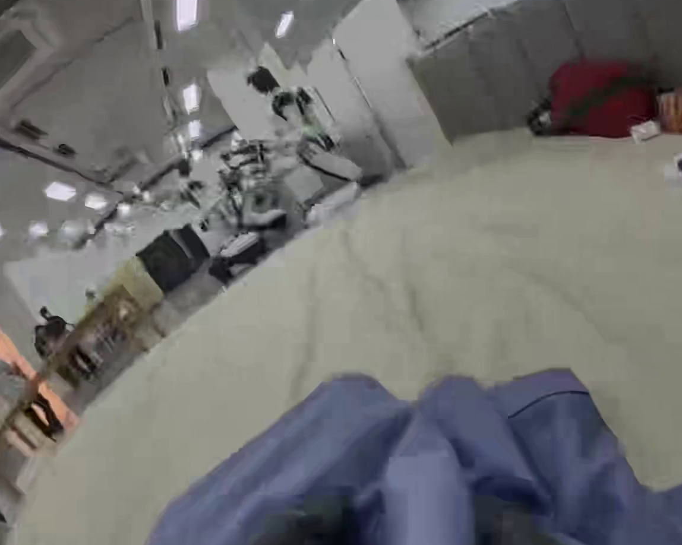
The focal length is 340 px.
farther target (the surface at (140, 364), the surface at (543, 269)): surface at (140, 364)
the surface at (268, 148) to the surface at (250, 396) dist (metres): 2.37
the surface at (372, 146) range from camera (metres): 3.66
